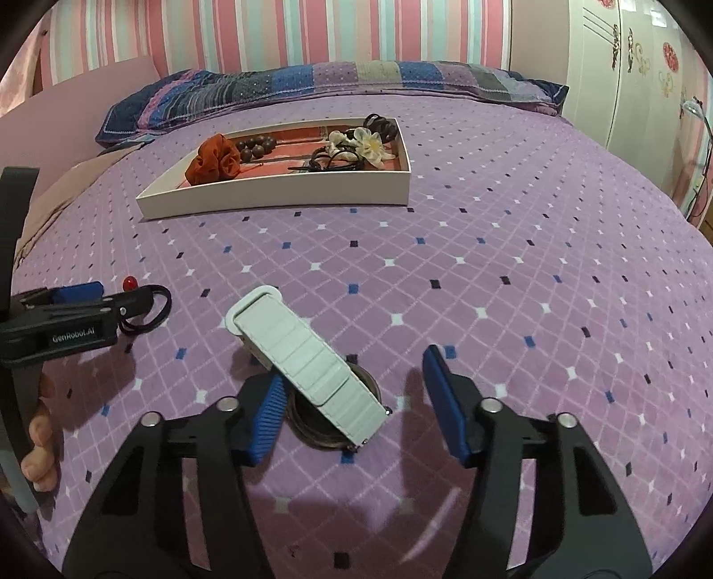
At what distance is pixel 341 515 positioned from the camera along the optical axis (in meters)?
0.086

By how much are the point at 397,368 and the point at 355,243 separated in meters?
0.111

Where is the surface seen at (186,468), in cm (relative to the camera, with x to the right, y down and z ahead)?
(-8.5, 9.3, 9.5)

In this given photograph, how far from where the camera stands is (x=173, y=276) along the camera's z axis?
0.643 ft

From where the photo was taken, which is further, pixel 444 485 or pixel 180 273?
pixel 180 273

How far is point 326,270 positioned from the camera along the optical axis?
0.637 feet

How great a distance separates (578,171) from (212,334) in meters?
0.602

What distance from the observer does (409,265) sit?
0.636ft

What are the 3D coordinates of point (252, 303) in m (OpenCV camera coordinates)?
(-0.045, 0.009, 0.113)

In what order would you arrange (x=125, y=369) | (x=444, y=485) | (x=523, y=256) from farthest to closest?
(x=523, y=256) → (x=125, y=369) → (x=444, y=485)

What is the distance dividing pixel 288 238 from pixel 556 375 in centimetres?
22.0

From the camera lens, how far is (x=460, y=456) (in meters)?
0.061

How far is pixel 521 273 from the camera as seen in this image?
183mm

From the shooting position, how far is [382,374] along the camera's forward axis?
135 mm

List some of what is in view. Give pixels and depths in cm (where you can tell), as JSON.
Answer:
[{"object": "white band", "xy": [308, 356]}, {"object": "tray", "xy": [276, 196], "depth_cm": 25.6}, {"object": "white wardrobe", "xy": [624, 67]}]

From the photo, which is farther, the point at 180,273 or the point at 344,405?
the point at 180,273

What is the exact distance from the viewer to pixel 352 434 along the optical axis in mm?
100

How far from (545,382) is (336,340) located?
124 millimetres
